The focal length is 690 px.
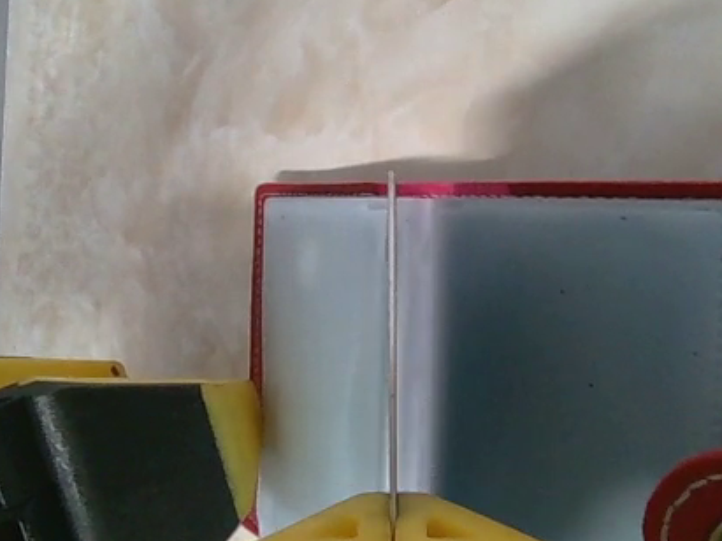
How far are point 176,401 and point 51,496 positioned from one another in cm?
3.1

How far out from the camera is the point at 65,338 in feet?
1.25

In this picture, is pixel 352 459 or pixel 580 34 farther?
pixel 352 459

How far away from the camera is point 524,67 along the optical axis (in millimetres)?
138

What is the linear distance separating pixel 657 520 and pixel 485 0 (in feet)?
0.36

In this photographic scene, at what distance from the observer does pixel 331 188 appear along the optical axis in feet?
0.62

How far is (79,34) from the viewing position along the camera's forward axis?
38.7 cm

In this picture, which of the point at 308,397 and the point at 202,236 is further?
the point at 202,236

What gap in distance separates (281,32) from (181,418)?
0.12 m

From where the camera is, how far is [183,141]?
269mm

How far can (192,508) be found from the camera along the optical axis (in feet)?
0.52

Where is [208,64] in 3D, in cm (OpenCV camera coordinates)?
(-5.6, -7.5, 25.5)

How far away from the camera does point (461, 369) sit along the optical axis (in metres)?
0.13

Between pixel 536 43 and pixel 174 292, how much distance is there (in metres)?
0.18

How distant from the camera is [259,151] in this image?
0.22 m

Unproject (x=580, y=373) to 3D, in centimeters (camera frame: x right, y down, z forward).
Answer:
(3.5, 1.6, 10.8)

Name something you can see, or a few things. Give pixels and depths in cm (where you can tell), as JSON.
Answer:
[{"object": "thin sheet", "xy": [392, 350]}, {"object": "bench", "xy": [357, 16], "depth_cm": 18.4}]
